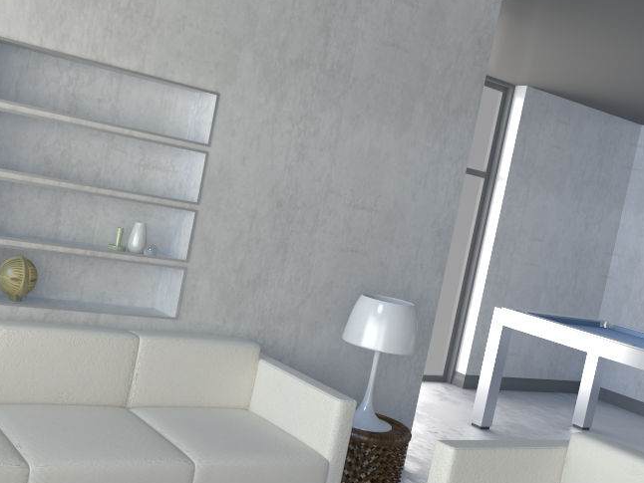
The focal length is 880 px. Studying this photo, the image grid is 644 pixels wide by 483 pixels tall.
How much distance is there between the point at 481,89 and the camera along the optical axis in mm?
4595

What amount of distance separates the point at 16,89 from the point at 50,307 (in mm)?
869

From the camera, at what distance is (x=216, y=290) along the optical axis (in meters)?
3.89

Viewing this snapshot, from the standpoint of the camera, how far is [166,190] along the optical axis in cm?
392

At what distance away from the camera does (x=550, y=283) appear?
7639 mm

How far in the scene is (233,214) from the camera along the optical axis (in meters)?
3.88

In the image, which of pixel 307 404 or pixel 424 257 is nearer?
pixel 307 404

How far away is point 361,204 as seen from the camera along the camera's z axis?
4273 millimetres

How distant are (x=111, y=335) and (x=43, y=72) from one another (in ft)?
3.57

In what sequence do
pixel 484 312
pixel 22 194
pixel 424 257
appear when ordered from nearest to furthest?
pixel 22 194
pixel 424 257
pixel 484 312

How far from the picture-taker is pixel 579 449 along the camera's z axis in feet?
10.6

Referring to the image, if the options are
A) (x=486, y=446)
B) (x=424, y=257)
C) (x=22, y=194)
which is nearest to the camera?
(x=486, y=446)

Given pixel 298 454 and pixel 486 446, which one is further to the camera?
pixel 298 454

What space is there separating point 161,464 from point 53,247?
1.03 meters

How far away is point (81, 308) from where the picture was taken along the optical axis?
3.61 metres

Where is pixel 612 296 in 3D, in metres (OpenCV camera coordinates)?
(2.63, 0.50, 8.01)

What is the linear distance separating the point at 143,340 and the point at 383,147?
155 cm

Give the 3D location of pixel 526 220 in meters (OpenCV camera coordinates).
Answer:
(1.70, -0.17, 7.34)

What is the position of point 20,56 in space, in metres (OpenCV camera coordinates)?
(-1.18, -0.73, 3.47)

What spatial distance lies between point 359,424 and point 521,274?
3.82m

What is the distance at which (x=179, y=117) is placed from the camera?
3.90 m

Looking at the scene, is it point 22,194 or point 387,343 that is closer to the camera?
point 22,194

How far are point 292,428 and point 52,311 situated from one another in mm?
1062
